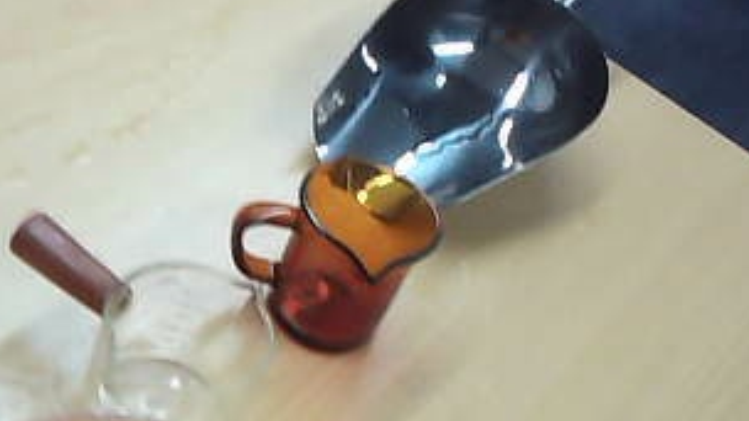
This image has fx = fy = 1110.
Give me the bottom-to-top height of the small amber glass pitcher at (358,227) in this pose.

2.4 in.

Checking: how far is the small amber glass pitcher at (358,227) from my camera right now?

17.0 in.

